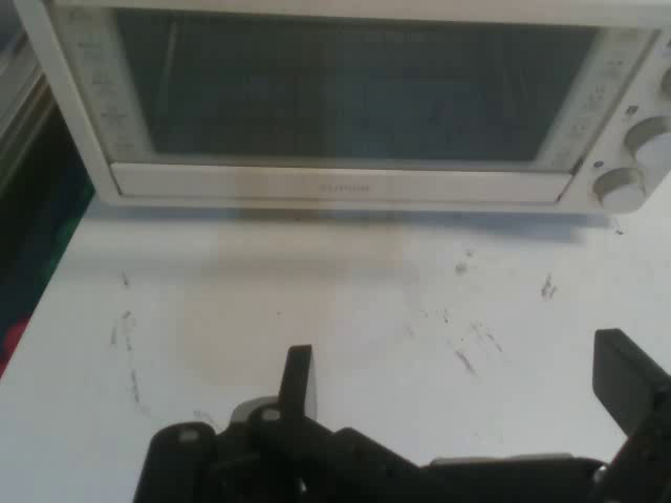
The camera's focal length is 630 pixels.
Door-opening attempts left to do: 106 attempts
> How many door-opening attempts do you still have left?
106 attempts
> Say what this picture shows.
The picture shows a black gripper in front of a closed white toaster oven on a scuffed white surface.
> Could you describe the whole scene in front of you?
A white toaster oven with a dark glass door and round knobs on its right side sits on a white surface. The surface is marked with dark scuffs and is otherwise empty in front of the oven. Black gripper parts reach in from the bottom of the view.
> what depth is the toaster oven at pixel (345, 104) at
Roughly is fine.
488 mm from the camera.
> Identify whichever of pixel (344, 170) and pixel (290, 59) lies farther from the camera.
It's pixel (344, 170).
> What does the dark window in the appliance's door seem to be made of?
It seems to be made of glass.
